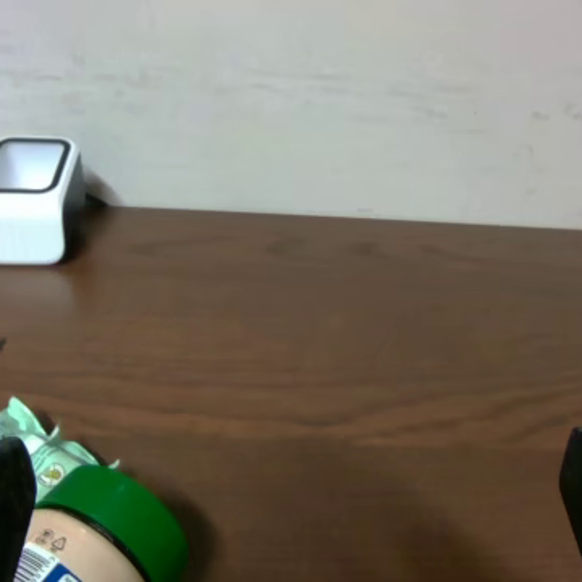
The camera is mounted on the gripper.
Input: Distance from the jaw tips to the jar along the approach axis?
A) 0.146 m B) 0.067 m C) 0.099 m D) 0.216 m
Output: B)
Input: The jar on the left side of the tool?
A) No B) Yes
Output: B)
